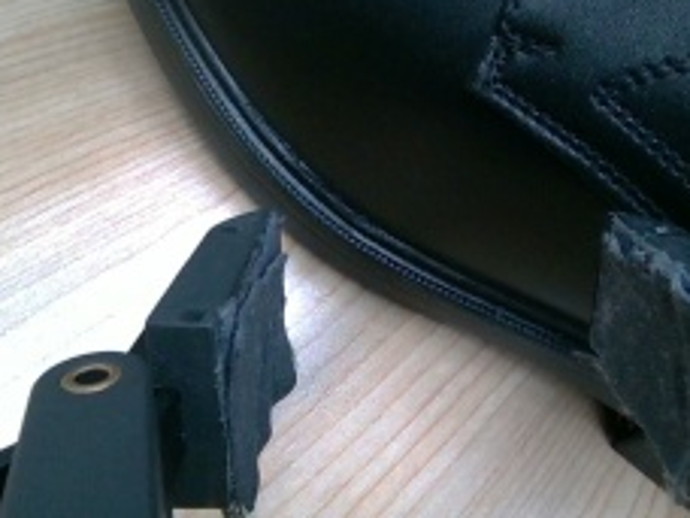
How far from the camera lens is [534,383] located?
0.500 ft

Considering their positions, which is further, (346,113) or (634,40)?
(346,113)

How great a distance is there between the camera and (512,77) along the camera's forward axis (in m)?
0.109

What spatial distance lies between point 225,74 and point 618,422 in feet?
0.395

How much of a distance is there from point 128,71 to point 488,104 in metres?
0.092

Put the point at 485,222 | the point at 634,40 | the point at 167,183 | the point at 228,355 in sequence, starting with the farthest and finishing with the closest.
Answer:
the point at 167,183, the point at 485,222, the point at 634,40, the point at 228,355

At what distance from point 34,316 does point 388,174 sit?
75mm

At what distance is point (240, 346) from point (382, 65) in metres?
0.064

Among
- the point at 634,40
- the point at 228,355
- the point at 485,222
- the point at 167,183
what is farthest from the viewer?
the point at 167,183

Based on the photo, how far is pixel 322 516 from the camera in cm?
12.9

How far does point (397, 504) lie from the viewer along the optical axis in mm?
134

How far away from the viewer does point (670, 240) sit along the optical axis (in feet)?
0.278

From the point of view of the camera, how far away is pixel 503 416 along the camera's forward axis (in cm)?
14.7

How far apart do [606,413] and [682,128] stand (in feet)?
0.265

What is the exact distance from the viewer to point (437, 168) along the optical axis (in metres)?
0.124

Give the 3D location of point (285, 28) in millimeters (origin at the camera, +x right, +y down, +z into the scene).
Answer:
(-11, -45, 129)

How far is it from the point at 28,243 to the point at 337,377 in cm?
6.9

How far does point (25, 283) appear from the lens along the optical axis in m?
0.133

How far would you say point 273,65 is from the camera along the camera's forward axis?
134 millimetres

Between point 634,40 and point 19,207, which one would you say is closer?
point 634,40

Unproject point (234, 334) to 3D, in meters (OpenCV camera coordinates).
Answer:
(-0.013, 0.009, 0.078)

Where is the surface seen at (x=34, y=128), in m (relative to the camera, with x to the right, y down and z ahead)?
(-0.068, -0.029, 0.147)

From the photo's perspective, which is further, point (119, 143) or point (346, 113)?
point (119, 143)
